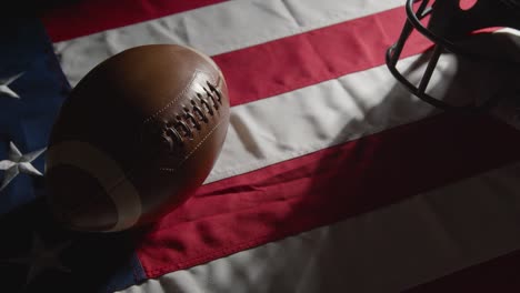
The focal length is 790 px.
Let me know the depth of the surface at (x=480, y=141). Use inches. 42.6 in.
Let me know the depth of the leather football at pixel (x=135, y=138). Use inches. 34.6 in.
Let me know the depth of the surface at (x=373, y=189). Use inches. 40.8 in.
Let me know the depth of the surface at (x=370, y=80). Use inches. 46.0 in.
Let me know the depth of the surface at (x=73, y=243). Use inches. 38.7 in.
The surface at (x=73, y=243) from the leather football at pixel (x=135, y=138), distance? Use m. 0.190 m.
